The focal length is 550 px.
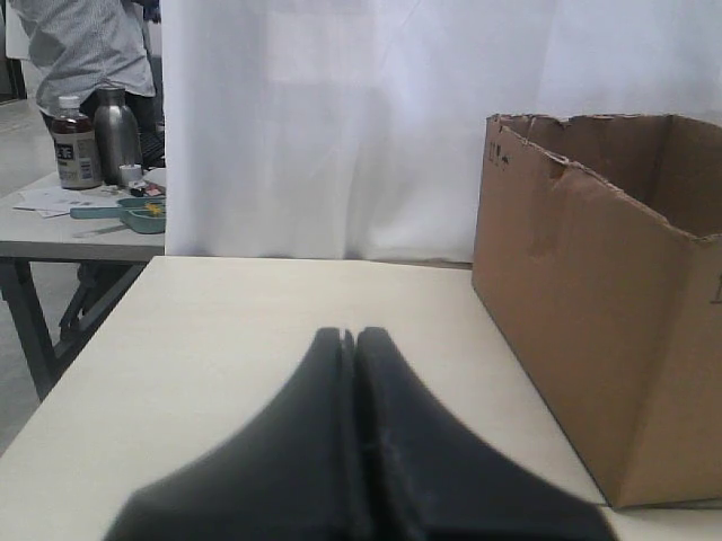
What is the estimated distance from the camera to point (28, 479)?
379mm

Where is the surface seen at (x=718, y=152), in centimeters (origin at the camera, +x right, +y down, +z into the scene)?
(33.1, -8.6, 51.8)

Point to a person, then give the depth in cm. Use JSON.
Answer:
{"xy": [85, 46], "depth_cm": 123.5}

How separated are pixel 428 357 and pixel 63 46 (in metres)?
1.15

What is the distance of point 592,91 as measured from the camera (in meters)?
0.62

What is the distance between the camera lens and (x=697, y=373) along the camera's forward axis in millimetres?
313

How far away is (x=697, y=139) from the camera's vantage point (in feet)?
1.78

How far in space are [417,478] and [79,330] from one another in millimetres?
1711

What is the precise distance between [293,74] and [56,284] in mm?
1719

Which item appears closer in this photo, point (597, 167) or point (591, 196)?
point (591, 196)

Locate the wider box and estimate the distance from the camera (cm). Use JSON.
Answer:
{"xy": [597, 328], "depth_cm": 37.3}

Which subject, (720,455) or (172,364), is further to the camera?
(172,364)

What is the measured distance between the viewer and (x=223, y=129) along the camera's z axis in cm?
65.2

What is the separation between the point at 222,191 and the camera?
683 millimetres

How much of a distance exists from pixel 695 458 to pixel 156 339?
0.44 meters

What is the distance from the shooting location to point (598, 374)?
0.37m

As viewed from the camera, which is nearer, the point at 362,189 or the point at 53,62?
the point at 362,189

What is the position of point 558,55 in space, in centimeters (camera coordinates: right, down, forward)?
(21.7, -20.6, 60.6)

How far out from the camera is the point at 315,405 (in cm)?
8.4
